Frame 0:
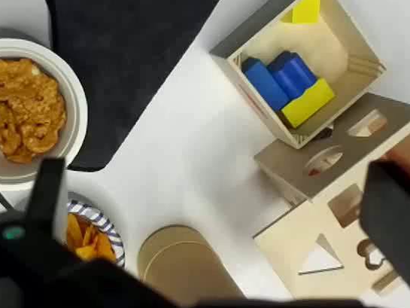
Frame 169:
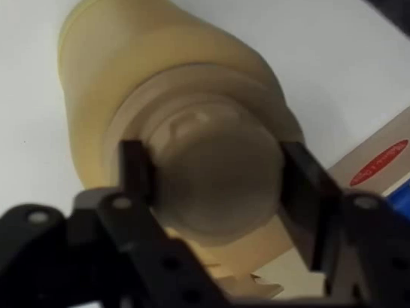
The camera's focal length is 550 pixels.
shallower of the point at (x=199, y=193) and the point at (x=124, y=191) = the point at (x=124, y=191)
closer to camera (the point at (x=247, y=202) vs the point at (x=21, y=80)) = the point at (x=247, y=202)
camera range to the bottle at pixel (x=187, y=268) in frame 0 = 58.2 centimeters
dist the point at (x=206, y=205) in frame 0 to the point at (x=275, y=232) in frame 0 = 13.4 centimeters
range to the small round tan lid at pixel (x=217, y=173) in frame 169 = 15.7 centimeters
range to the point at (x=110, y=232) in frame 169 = 11.3 centimeters
